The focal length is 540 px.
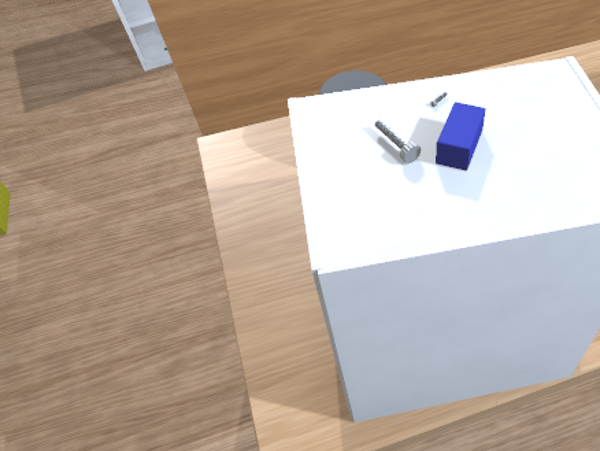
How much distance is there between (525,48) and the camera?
3.430 ft

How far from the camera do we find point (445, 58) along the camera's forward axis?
102.5cm

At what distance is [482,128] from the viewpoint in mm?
372

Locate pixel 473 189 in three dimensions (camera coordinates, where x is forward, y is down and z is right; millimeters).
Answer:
(342, -23, 113)

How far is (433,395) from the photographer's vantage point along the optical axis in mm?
495

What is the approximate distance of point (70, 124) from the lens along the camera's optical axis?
2042 millimetres

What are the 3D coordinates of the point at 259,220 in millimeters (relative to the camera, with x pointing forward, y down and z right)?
(706, -6, -47)

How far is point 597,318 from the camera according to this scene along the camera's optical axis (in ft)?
1.35

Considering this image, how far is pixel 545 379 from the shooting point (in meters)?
0.50

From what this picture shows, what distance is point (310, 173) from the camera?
37.4 centimetres

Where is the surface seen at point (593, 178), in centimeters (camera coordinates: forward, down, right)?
(33.2, -3.1, 19.3)

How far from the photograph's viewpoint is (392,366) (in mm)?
433
